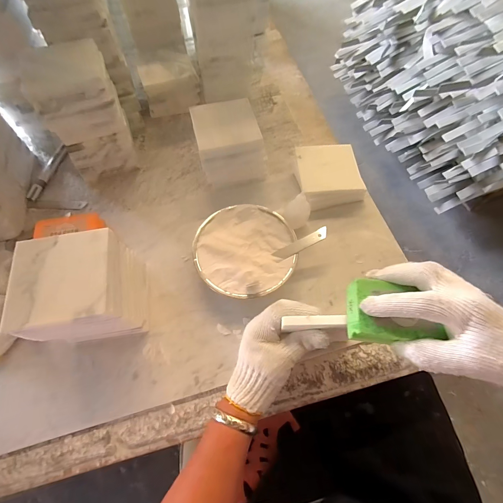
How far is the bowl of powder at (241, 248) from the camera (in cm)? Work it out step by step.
Opposite edges: (192, 255), (297, 256)
Physical size ≈ 15.9 cm
Size in the image = sqrt((297 - 192)^2 + (256 - 255)^2) = 105 px
Focal length ≈ 290 px
Distance = focal length * physical size / size in the image = 290 * 15.9 / 105 = 43.9 cm
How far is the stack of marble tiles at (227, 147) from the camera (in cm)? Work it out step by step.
Opposite edges: (222, 101), (238, 183)
Physical size ≈ 14.5 cm
Size in the image = sqrt((238 - 222)^2 + (183 - 101)^2) = 84 px
Distance = focal length * physical size / size in the image = 290 * 14.5 / 84 = 50.1 cm
